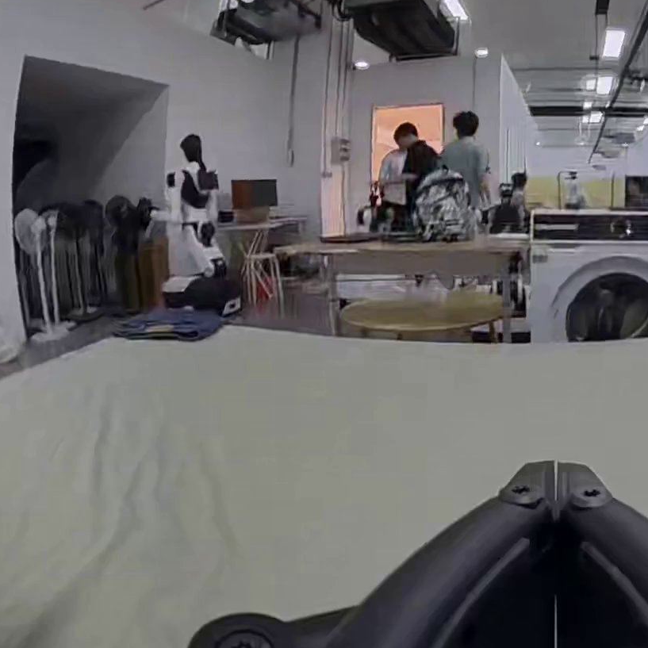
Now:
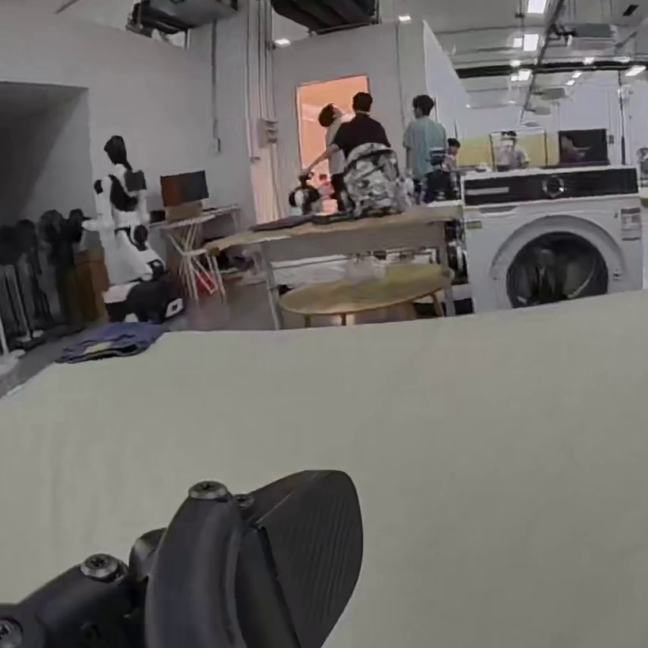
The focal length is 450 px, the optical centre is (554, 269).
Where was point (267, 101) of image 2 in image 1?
[343, 120]
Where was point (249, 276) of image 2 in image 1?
[310, 286]
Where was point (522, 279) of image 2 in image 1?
[580, 317]
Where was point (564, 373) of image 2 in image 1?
[615, 406]
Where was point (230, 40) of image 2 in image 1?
[311, 57]
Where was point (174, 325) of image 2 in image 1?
[232, 320]
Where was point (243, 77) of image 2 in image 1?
[321, 94]
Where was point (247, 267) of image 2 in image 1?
[310, 277]
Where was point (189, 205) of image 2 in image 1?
[257, 210]
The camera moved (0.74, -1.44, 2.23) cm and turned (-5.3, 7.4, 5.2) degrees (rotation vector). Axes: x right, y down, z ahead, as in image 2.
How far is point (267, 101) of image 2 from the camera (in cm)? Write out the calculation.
Same point in image 1: (343, 120)
Lens distortion: too large to triangulate
Depth: about 526.6 cm
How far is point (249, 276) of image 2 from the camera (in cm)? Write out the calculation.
Same point in image 1: (310, 286)
Lens distortion: too large to triangulate
Depth: about 412.4 cm
